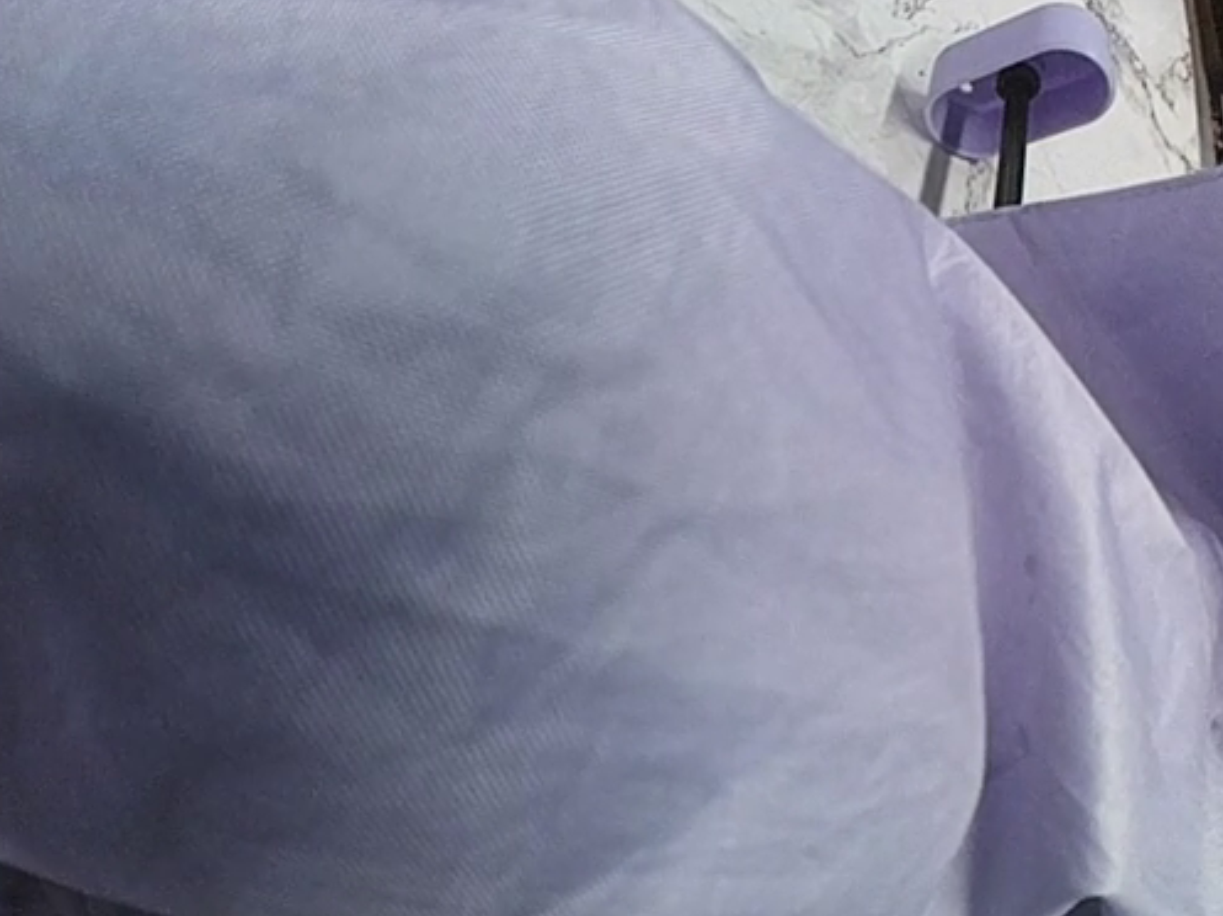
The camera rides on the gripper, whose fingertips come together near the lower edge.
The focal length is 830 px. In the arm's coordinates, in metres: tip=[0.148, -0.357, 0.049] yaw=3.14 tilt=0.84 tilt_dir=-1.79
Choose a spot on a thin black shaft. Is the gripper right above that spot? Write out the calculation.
Thin black shaft: pixel (1019, 82)
Spot straight below the gripper: (642, 882)
Error right in the image ~ 0.087 m
Error up in the image ~ 0.172 m
Image right, in the arm's axes = (cos(yaw), sin(yaw)) = (cos(3.14), sin(3.14)) = (-1.000, 0.002)
Image up, in the arm's axes = (-sin(yaw), cos(yaw)) = (-0.002, -1.000)
Move = error right * image right + error up * image up = 0.087 * (-1.000, 0.002) + 0.172 * (-0.002, -1.000) = (-0.087, -0.172) m
Goal = tip + move = (0.148, -0.357) + (-0.087, -0.172) = (0.061, -0.529) m
Distance to move = sqrt((-0.087)**2 + (-0.172)**2) = 0.193 m
Lined up (within 0.02 m)? 0.193 >= 0.02, so no
